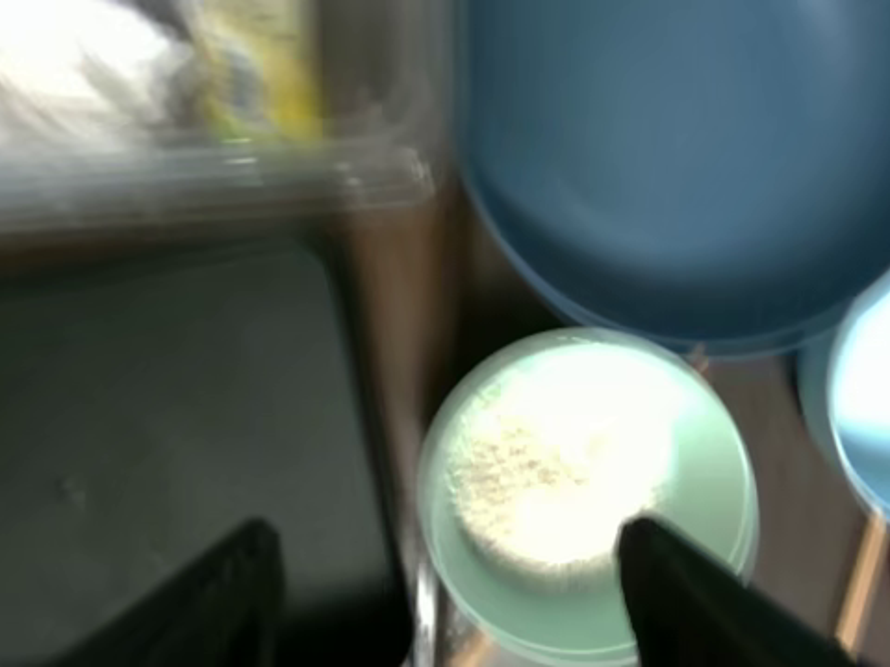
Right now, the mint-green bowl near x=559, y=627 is 17 cm from the gripper tips.
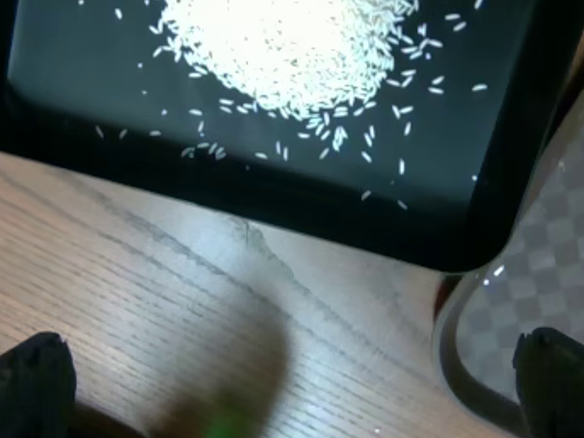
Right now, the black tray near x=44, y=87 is 24 cm from the gripper tips.
